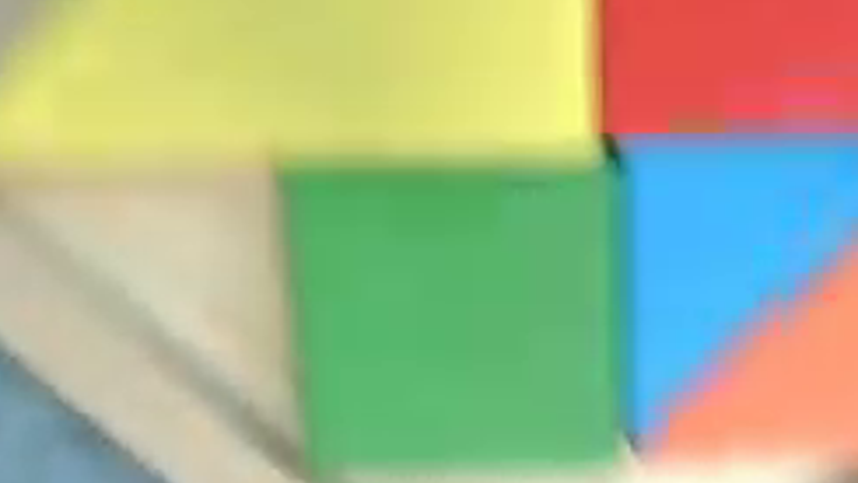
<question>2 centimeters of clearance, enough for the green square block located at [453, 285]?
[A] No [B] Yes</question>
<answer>[A]</answer>
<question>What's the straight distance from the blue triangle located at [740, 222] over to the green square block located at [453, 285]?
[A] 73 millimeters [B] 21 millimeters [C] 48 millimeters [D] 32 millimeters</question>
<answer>[D]</answer>
